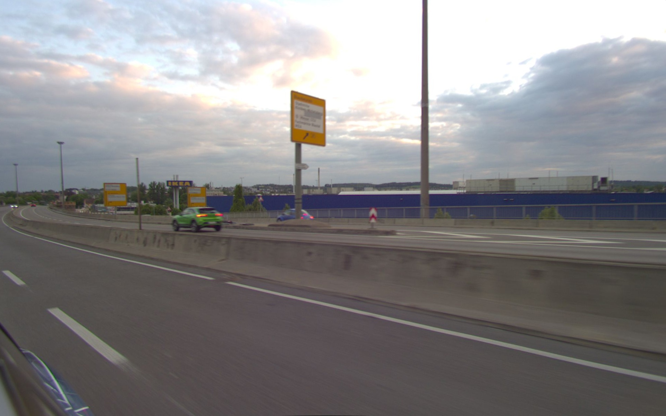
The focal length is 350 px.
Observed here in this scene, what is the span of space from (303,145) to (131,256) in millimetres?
11762

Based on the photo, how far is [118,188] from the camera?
53649mm

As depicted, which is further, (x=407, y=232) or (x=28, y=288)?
(x=407, y=232)

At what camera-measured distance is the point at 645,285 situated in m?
3.93

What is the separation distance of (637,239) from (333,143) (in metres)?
15.9

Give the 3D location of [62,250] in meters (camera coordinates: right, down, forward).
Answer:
(-12.65, 2.05, 16.53)

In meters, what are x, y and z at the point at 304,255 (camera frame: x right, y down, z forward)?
(-0.51, 1.02, 7.50)

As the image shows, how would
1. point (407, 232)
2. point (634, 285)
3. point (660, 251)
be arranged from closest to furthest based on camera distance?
point (634, 285), point (660, 251), point (407, 232)

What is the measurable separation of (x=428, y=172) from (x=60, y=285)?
91.7 ft

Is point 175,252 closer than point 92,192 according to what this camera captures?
Yes

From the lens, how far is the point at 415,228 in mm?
25421

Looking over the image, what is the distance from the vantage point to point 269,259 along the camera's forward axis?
8226 mm

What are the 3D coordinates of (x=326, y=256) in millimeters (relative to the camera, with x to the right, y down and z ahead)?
(-29, 993, 7085)

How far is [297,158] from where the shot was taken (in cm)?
2145

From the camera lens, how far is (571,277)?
4336mm

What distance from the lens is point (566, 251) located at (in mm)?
10541

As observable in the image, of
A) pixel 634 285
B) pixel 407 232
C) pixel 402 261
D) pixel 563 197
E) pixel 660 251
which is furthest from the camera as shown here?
pixel 563 197

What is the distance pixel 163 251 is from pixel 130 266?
1.35m

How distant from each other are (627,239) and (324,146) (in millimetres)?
15940

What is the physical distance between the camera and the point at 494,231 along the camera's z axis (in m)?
21.4

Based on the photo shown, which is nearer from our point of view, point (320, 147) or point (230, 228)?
point (230, 228)

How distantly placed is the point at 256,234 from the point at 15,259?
11912 mm

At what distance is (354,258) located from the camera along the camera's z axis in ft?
21.6
